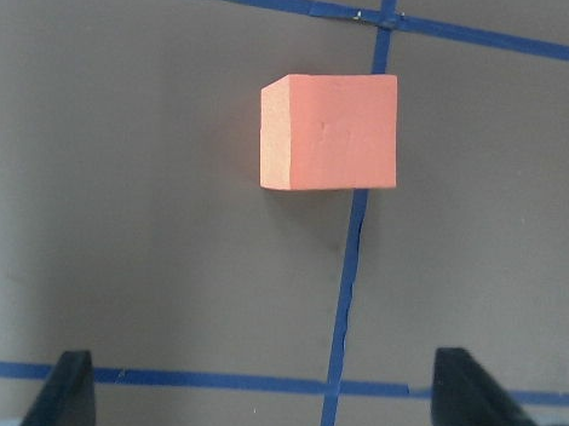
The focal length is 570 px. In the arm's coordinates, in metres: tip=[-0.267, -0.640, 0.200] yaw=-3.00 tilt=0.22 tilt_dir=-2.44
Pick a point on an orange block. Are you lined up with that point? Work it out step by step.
Orange block: at (327, 137)
Spot straight below the gripper: (187, 260)
Gap right in the image ≈ 0.069 m
Gap up in the image ≈ 0.073 m
Image right, in the arm's axes = (cos(yaw), sin(yaw)) = (cos(-3.00), sin(-3.00)) = (-0.990, -0.141)
Image up, in the arm's axes = (-sin(yaw), cos(yaw)) = (0.141, -0.990)
Move = gap right × image right + gap up × image up = 0.069 × (-0.990, -0.141) + 0.073 × (0.141, -0.990) = (-0.058, -0.082) m
New position = tip + move = (-0.267, -0.640) + (-0.058, -0.082) = (-0.325, -0.722) m
Distance to move = √((-0.058)² + (-0.082)²) = 0.100 m
Lined up (within 0.02 m)? 0.100 ≥ 0.02, so no
